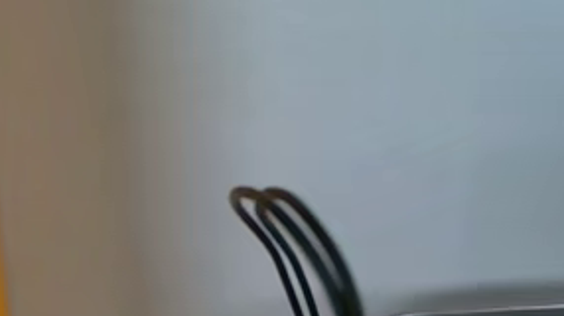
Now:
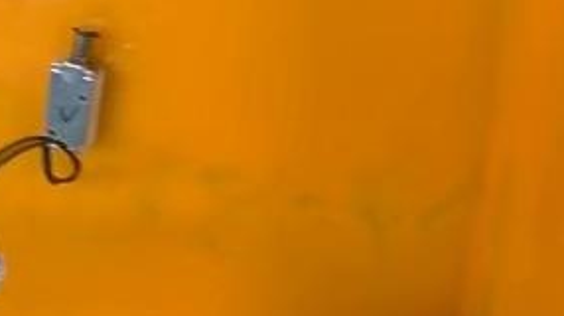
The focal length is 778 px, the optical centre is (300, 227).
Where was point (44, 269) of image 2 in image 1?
out of view
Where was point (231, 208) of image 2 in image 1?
out of view
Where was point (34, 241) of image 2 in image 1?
out of view
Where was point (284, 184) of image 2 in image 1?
out of view
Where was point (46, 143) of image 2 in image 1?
out of view
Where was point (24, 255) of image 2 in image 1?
out of view
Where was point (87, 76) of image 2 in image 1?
out of view
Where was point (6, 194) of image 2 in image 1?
out of view
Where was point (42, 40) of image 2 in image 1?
out of view
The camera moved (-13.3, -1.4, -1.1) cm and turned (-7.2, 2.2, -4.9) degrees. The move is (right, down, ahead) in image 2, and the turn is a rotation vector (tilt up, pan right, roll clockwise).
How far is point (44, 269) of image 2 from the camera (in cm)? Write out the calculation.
In image 1: out of view, so can't triangulate
Depth by eye: about 20.6 cm
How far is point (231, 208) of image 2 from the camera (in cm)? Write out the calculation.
In image 1: out of view, so can't triangulate
Depth by eye: about 20.0 cm
